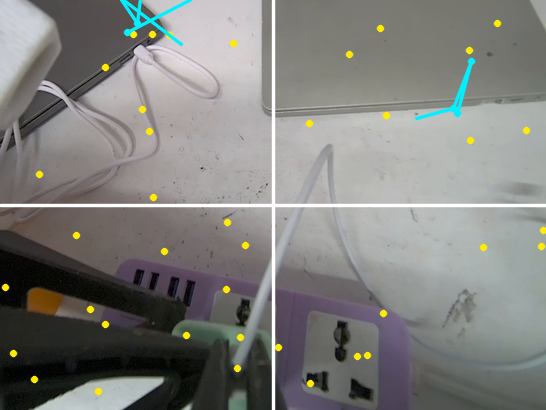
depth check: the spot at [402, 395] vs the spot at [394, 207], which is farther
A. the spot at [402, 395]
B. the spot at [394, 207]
B.

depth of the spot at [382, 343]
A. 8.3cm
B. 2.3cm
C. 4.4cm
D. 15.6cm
D.

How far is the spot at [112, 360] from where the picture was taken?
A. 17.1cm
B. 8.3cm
B.

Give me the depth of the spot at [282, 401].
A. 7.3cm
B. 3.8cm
A.

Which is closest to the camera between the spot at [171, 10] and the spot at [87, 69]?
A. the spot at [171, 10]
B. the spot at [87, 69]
B.

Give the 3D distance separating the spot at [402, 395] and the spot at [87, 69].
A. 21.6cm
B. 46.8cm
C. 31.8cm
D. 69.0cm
C.

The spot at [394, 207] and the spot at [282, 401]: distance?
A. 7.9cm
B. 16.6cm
B.

